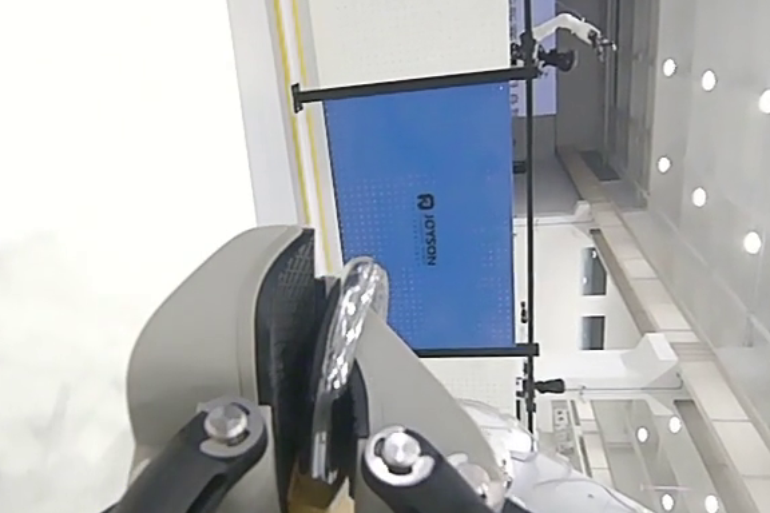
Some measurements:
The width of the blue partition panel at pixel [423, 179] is 89.7 cm.
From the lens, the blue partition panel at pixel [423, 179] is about 327.4 cm away.
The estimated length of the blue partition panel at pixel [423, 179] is 136.2 cm.
